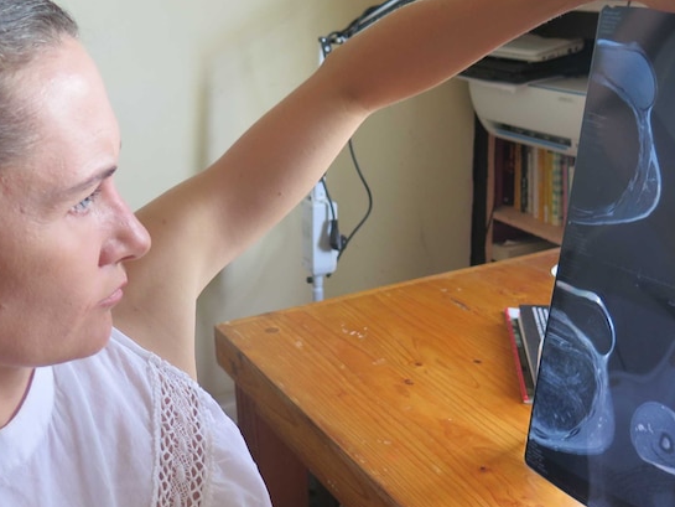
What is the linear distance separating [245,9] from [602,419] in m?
1.42

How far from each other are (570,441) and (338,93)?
1.47ft

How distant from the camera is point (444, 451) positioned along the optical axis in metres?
0.95

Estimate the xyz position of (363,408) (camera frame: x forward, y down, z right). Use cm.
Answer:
(103, 19, 3)

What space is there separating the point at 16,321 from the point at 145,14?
1.34 m

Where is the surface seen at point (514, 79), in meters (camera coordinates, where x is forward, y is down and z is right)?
(1.93, -0.39, 0.40)

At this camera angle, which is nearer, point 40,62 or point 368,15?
point 40,62

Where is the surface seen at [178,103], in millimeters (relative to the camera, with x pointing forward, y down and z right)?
(1938, -338, -357)

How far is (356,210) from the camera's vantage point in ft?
7.30

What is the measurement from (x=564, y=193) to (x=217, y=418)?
1.39 meters

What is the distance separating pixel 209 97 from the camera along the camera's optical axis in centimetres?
196

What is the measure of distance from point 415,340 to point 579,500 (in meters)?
0.43

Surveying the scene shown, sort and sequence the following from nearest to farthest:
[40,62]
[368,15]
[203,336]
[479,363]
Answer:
[40,62] < [479,363] < [368,15] < [203,336]

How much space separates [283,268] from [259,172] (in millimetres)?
1222

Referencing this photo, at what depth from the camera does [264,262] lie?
2148mm

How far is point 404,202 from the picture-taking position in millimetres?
2294

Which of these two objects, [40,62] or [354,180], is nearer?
[40,62]

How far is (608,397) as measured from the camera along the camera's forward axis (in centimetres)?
78

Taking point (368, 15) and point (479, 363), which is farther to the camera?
point (368, 15)

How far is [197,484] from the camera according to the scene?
84cm

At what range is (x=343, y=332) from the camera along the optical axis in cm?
124

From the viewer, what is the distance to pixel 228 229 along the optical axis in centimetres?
98

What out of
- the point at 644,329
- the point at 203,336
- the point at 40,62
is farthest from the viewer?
the point at 203,336
